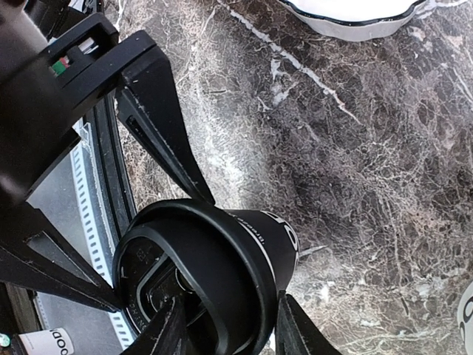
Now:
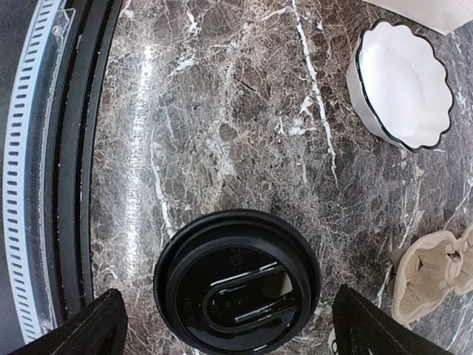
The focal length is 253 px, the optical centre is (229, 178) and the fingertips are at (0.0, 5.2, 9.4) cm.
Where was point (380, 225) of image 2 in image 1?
[451, 135]
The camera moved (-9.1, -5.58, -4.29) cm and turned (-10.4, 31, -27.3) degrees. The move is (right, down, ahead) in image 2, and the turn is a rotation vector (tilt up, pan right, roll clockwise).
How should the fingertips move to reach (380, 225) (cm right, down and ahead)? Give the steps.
In image 1: (451, 135)
Lens distortion: too large to triangulate
Estimated depth ≈ 24.3 cm
Right of the camera ≈ 16.8 cm
Down from the camera ≈ 5.3 cm
From the fingertips = (right, down, depth) - fingertips = (16.8, 5.3, 24.3) - (0.0, 5.2, 9.4) = (16.8, 0.1, 14.9) cm
Would the fingertips close on that exact spot? no
